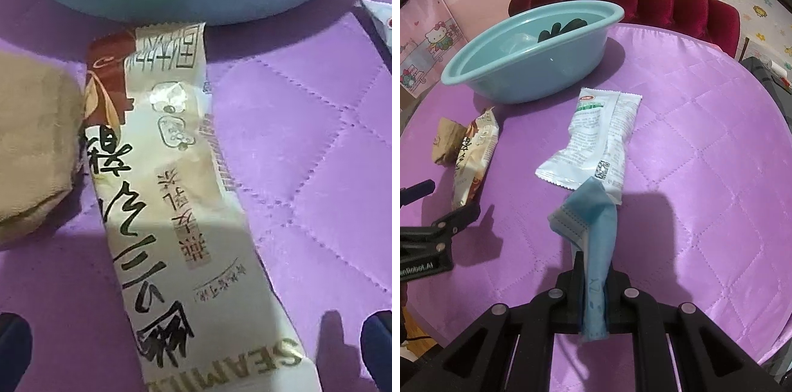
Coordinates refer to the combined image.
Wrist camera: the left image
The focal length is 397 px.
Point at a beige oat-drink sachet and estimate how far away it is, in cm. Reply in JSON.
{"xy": [181, 207], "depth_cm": 12.9}
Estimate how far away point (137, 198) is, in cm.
13.2
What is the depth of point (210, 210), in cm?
12.9
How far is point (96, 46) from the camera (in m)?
0.159
